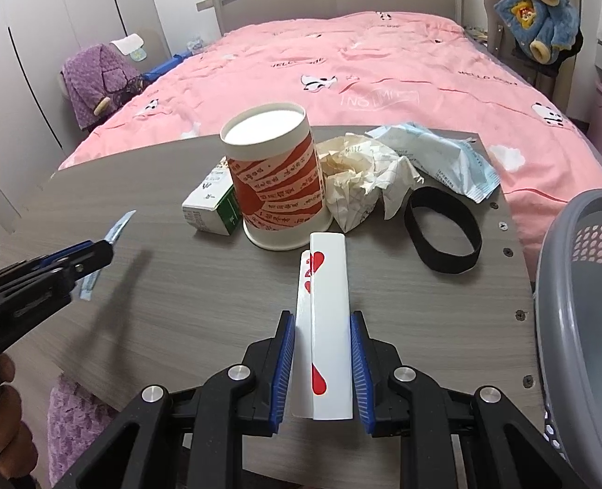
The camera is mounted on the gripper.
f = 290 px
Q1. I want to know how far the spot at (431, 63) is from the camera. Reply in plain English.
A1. Along the camera's viewing axis, the spot at (431, 63) is 590 mm out.

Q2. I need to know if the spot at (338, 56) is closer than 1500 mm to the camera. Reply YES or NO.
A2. YES

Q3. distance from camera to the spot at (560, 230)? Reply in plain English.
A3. The z-distance from the camera to the spot at (560, 230) is 130 mm.

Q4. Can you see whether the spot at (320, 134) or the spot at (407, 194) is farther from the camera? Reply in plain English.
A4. Of the two, the spot at (320, 134) and the spot at (407, 194), the farther is the spot at (320, 134).

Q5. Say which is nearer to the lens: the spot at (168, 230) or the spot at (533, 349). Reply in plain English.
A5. The nearer to the camera, of the spot at (168, 230) and the spot at (533, 349), is the spot at (533, 349).

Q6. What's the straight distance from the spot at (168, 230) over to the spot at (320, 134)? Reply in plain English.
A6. distance from the spot at (168, 230) to the spot at (320, 134) is roughly 178 mm

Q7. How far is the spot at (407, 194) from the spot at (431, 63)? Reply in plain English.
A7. In the real scene, the spot at (407, 194) and the spot at (431, 63) are separated by 650 mm, point to point.

